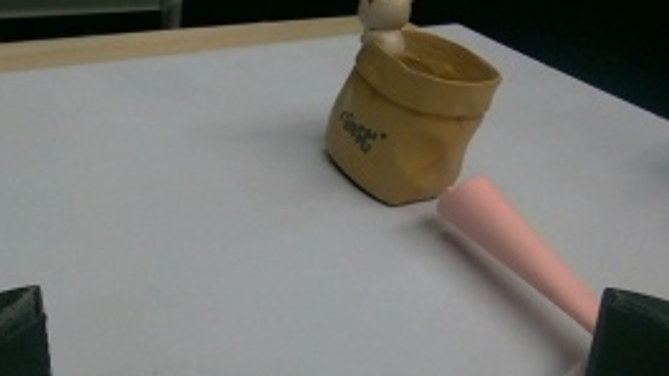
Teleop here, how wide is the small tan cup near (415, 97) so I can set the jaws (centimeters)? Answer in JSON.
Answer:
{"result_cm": 7.5}
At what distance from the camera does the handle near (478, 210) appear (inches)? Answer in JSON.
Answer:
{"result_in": 10.9}
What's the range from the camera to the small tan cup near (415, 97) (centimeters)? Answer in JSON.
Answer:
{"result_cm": 27.7}
